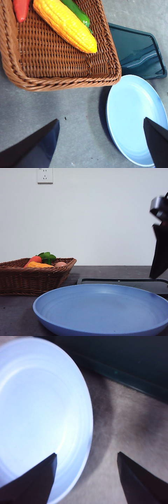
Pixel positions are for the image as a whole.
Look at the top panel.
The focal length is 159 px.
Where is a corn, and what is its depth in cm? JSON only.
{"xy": [64, 23], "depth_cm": 27.8}
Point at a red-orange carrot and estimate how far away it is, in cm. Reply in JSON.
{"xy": [21, 8], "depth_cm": 25.9}
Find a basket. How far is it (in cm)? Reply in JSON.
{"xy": [57, 79], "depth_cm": 22.0}
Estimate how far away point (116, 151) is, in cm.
31.8
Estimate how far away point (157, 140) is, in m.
0.096
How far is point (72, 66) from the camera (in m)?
0.309
